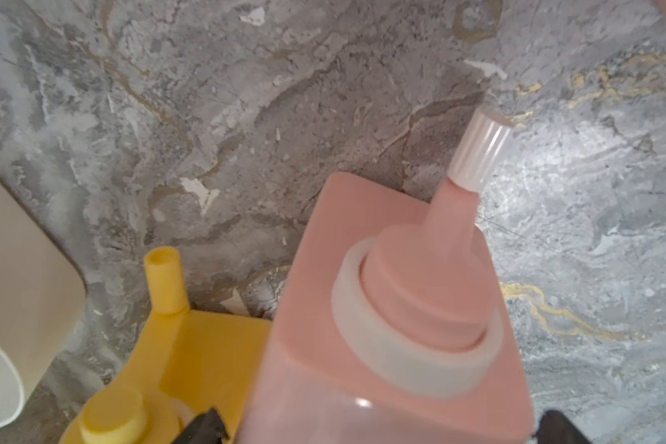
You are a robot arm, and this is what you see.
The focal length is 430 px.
the yellow bottle-shaped sharpener vertical offset from gripper line, tool frame (cm) = down 0.4
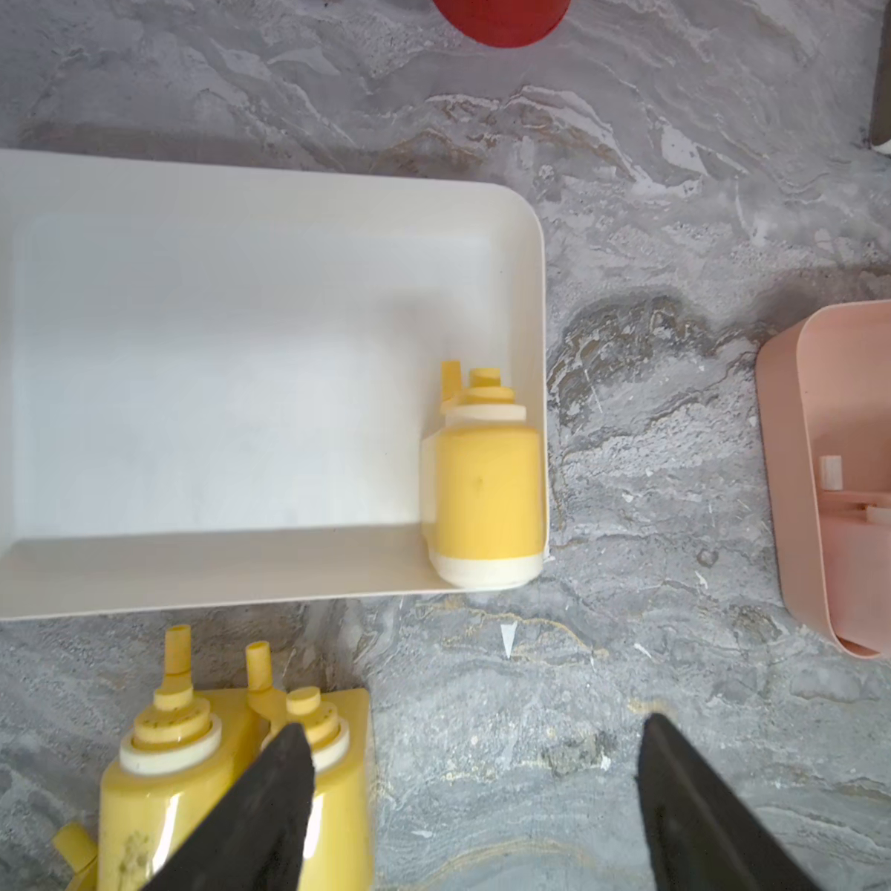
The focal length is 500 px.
the white box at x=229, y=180 vertical offset from gripper line, tool frame (cm) = up 9.0
